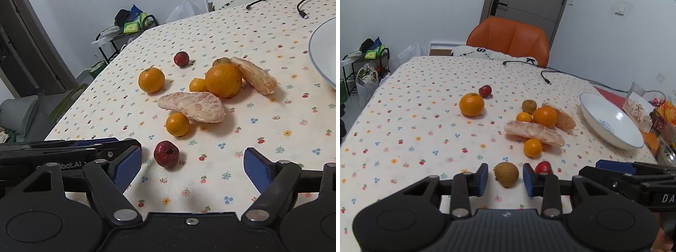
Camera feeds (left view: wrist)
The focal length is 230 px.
For my lab report, what is the width of the red fruit at pixel (167,154)?

2.7 cm

